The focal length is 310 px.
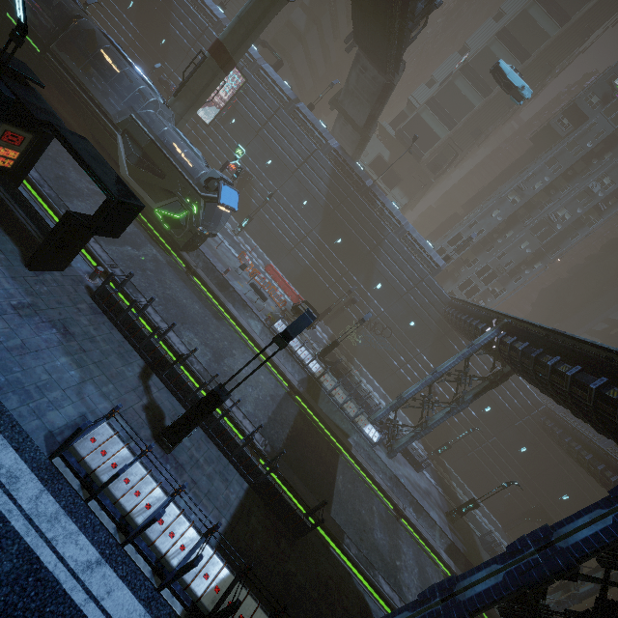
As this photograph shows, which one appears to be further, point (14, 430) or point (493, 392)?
point (493, 392)

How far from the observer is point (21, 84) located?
9391mm

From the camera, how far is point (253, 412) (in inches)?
599

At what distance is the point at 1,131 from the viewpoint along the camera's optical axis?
9234mm

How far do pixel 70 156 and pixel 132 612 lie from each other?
22.3m

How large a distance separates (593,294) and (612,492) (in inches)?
2435

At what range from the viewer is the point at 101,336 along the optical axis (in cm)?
986

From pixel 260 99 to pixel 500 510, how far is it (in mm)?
52472

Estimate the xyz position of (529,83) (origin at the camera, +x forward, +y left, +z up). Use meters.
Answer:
(45.22, -32.29, 33.00)

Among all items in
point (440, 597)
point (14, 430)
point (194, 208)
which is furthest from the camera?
point (194, 208)

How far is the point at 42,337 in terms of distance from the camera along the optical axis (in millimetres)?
8305

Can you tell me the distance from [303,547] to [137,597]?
18.9 feet

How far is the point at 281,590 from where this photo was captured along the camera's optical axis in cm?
868

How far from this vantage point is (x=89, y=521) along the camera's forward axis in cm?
640

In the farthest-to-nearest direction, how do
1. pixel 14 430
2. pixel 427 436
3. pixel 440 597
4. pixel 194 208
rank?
pixel 427 436
pixel 194 208
pixel 440 597
pixel 14 430

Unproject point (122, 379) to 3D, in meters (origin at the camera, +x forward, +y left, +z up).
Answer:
(9.34, 5.65, -2.15)

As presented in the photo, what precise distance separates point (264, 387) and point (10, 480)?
12.2 meters

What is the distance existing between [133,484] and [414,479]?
21.9m

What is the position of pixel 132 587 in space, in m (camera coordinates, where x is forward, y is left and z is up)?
(6.22, 3.55, -5.61)

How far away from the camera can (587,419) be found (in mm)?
12141

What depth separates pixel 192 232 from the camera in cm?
1873

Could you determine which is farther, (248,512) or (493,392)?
(493,392)
